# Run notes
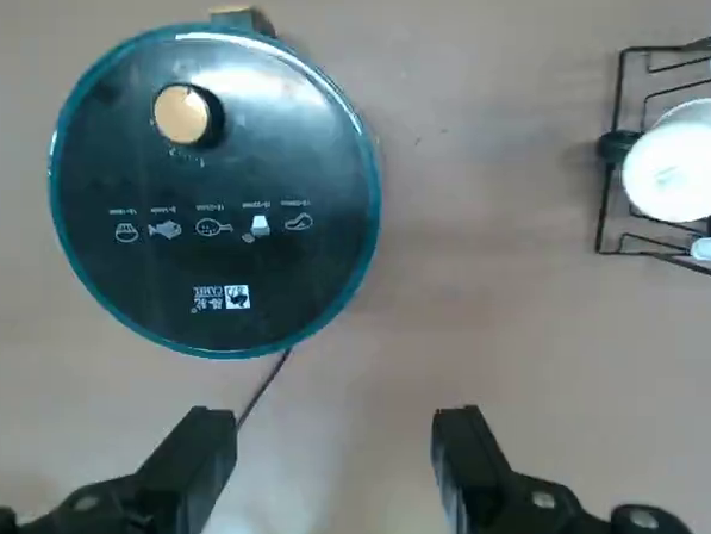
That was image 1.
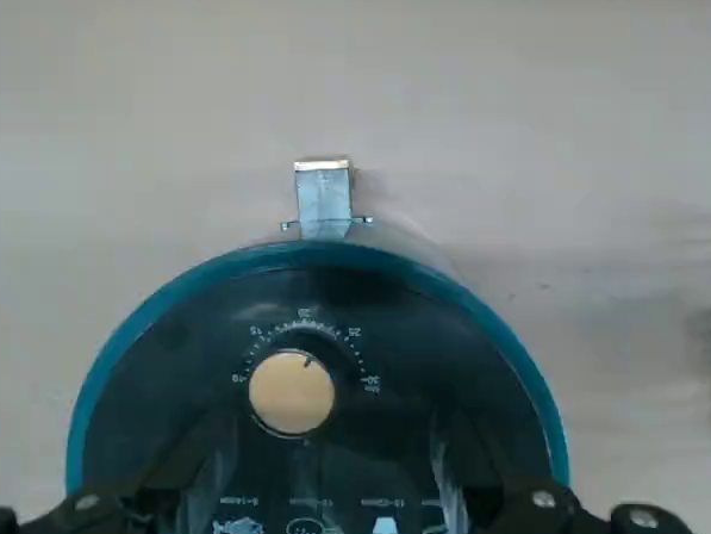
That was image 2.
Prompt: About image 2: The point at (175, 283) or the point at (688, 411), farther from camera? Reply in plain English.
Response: Between the point at (175, 283) and the point at (688, 411), the one lying at greater depth is the point at (688, 411).

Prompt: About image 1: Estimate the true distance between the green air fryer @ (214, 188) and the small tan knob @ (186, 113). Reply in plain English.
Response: Measured point to point, the green air fryer @ (214, 188) and the small tan knob @ (186, 113) are 4.7 centimetres apart.

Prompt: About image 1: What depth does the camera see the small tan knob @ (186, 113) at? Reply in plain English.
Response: Relative to the camera, the small tan knob @ (186, 113) sits at a depth of 25.7 centimetres.

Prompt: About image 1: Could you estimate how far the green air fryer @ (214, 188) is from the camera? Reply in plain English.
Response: The green air fryer @ (214, 188) sits 28.5 centimetres from the camera.

